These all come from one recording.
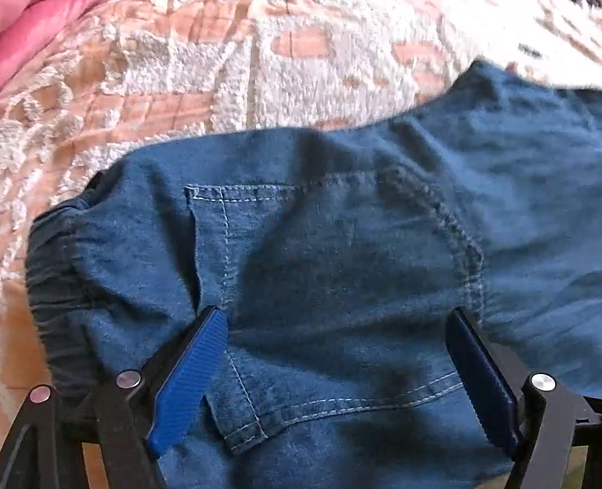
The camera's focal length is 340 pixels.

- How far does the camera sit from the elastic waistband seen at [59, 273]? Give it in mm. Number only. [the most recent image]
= 106
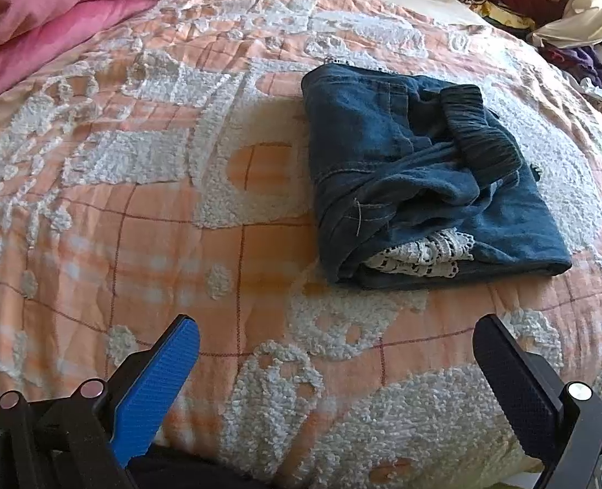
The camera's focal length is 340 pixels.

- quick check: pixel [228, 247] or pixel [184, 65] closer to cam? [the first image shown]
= pixel [228, 247]
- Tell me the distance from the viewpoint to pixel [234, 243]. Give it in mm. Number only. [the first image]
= 131
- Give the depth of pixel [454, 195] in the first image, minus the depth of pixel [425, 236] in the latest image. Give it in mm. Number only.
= -28
